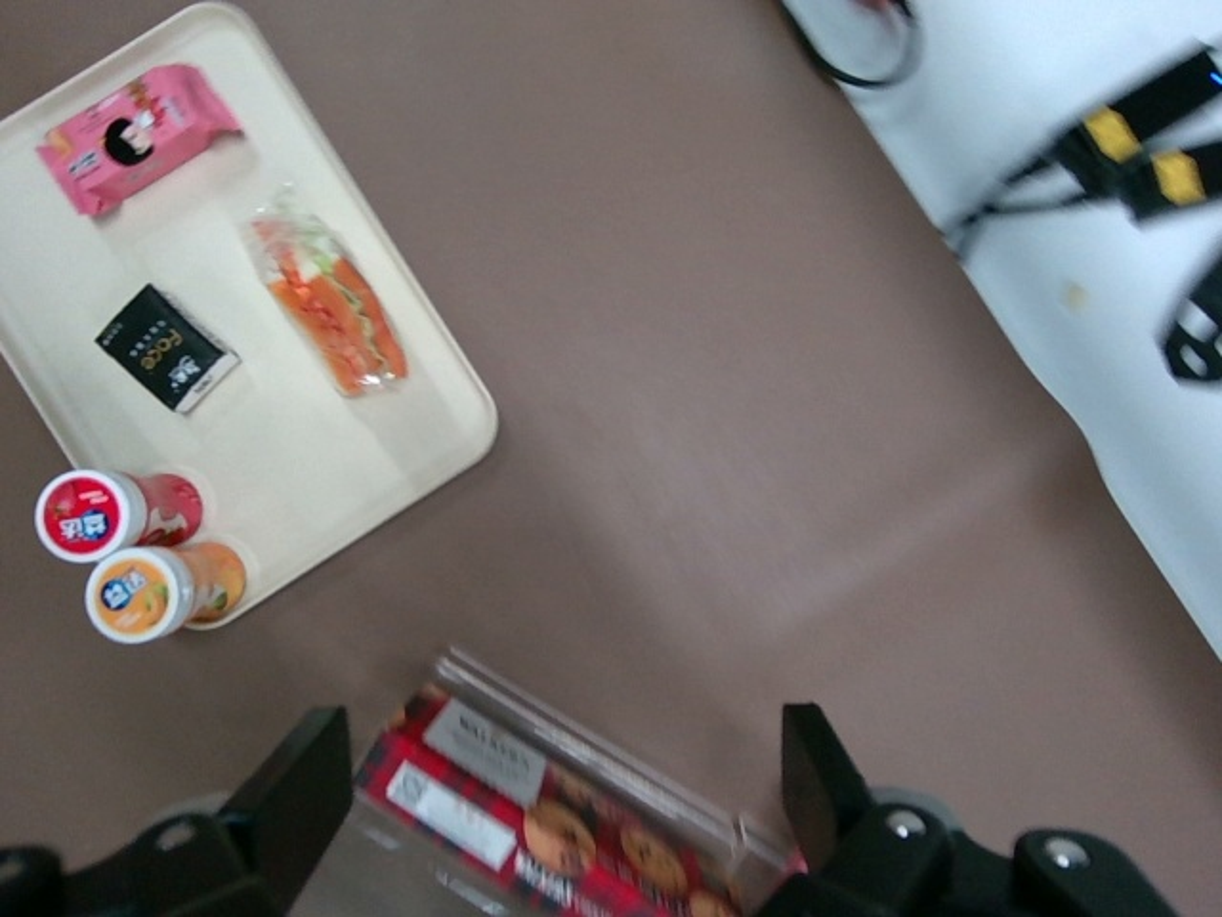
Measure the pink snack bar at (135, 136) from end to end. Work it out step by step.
Real span ≈ 11.5 cm
Edge pixels: (59, 183), (210, 90)
Span in pixels = sqrt((210 - 59)^2 + (183 - 90)^2) = 177 px
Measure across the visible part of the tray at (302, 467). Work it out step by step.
Real span ≈ 37.9 cm
Edge pixels: (62, 87), (352, 541)
Span in pixels = sqrt((352 - 62)^2 + (541 - 87)^2) = 539 px
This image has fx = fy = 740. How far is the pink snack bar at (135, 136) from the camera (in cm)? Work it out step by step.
Depth = focal length * real span / span in pixels = 740 * 11.5 / 177 = 48.1 cm
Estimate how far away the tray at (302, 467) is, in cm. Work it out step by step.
Depth = focal length * real span / span in pixels = 740 * 37.9 / 539 = 52.0 cm
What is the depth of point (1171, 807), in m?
0.502
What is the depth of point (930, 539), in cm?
50.8
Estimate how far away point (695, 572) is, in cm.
50.7
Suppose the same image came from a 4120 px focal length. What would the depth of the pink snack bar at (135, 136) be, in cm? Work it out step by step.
Depth = focal length * real span / span in pixels = 4120 * 11.5 / 177 = 267.7 cm
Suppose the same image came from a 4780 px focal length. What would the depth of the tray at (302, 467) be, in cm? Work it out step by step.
Depth = focal length * real span / span in pixels = 4780 * 37.9 / 539 = 336.1 cm
